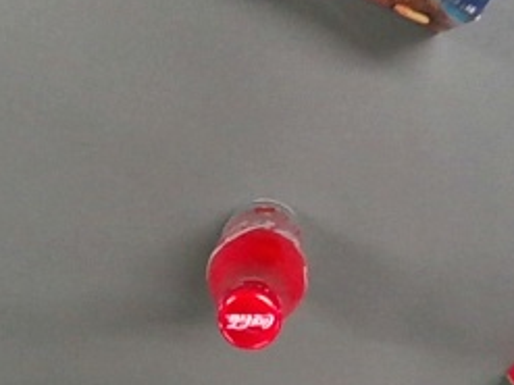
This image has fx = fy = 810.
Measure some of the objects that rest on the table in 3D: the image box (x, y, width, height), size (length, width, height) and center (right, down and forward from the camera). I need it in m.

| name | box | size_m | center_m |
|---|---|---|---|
| red bottle | [206, 200, 102, 150] | [0.045, 0.044, 0.184] | [0.002, 0.030, 0.428] |

